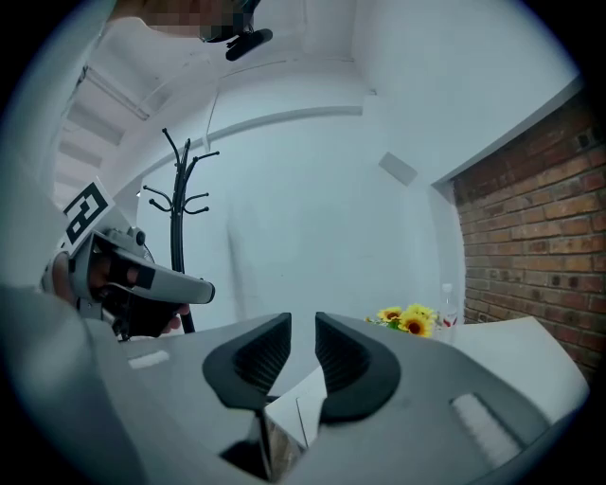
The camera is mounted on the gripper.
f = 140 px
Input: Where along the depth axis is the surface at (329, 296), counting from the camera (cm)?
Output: 78.6 cm
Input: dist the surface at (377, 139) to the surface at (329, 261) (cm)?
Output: 93.9 cm
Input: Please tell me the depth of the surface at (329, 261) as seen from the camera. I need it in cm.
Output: 80.5 cm
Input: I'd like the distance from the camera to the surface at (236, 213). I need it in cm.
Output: 89.2 cm
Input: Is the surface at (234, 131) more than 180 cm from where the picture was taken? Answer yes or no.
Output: No
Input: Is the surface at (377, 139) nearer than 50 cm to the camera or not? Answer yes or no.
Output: No
